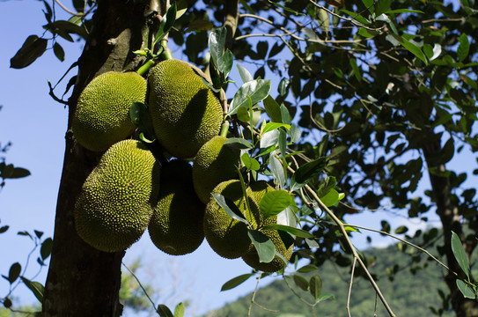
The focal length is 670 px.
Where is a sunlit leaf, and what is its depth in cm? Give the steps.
Location: (459, 254)
Endpoints: (452, 232), (468, 276)
Apparent span = sqrt((468 - 452)^2 + (276 - 232)^2) = 47 px
True span: about 14.6 cm
Depth = focal length * true span / apparent span = 670 * 14.6 / 47 = 208.1 cm
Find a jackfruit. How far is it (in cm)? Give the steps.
Location: (118, 197)
Endpoints: (97, 248), (140, 143)
Apparent span = sqrt((140 - 97)^2 + (248 - 143)^2) = 113 px
True span: about 33.6 cm
Depth = focal length * true span / apparent span = 670 * 33.6 / 113 = 199.2 cm
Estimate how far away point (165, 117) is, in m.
2.075
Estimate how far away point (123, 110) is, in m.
2.079
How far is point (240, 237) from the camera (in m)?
1.878
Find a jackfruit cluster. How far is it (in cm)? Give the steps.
Location: (167, 183)
Endpoints: (90, 83), (268, 271)
Apparent span = sqrt((268 - 90)^2 + (271 - 83)^2) = 259 px
True span: about 79.2 cm
Depth = focal length * true span / apparent span = 670 * 79.2 / 259 = 204.9 cm
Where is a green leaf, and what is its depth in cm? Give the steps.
Location: (290, 230)
Endpoints: (266, 225), (313, 235)
Apparent span = sqrt((313 - 266)^2 + (235 - 225)^2) = 48 px
True span: about 12.9 cm
Depth = focal length * true span / apparent span = 670 * 12.9 / 48 = 180.1 cm
